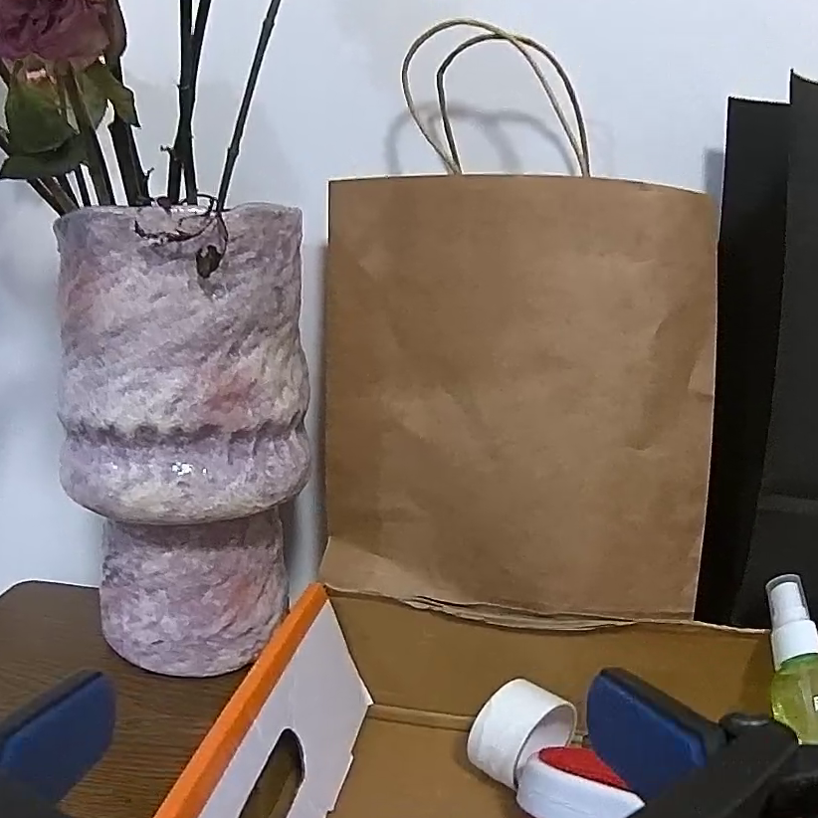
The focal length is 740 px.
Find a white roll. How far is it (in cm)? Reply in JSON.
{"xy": [524, 719], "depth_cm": 29.3}
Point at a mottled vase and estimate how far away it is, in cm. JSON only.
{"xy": [187, 391], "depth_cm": 32.3}
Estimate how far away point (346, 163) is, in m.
0.399
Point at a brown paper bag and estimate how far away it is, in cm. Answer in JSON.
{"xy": [518, 337], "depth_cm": 35.5}
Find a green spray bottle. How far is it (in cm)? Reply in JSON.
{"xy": [806, 697], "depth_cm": 25.9}
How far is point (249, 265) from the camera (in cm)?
32.4
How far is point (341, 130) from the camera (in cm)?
39.3
